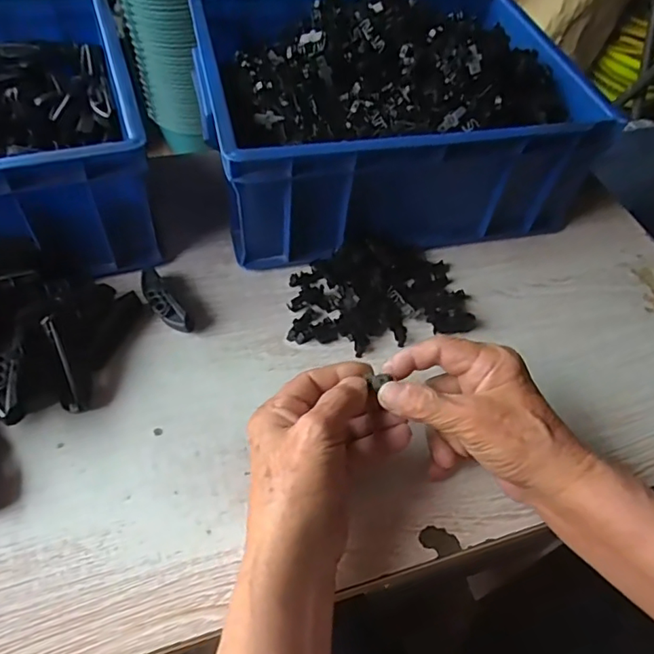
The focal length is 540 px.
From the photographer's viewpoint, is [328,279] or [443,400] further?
[328,279]

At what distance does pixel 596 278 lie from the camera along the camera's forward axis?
1.673 feet

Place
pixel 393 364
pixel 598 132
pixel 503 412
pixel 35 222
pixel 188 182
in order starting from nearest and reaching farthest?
pixel 503 412, pixel 393 364, pixel 35 222, pixel 598 132, pixel 188 182

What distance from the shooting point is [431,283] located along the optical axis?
0.490 metres

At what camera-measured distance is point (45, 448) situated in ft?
1.227

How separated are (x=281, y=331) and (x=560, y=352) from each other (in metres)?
0.241

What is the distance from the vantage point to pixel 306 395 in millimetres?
347

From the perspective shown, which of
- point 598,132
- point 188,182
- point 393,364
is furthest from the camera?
point 188,182

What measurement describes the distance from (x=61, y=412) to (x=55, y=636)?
146mm

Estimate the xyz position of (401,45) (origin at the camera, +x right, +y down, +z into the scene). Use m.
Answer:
(0.066, -0.248, 0.476)

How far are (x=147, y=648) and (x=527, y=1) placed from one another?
5.438 feet

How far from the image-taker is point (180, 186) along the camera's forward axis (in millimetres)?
520

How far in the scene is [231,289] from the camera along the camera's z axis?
473 mm

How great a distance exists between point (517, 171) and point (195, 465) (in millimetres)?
358

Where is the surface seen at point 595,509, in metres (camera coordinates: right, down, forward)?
(0.154, 0.104, 0.304)

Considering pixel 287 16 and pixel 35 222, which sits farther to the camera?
pixel 287 16

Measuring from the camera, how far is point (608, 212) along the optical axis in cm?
57.1

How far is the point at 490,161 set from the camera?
17.67 inches

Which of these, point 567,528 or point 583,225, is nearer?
point 567,528

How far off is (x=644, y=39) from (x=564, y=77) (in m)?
1.301

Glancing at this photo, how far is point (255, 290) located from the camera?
0.474 meters

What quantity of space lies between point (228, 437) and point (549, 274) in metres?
0.334

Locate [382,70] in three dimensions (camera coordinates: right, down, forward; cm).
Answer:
(5.0, -23.0, 48.5)
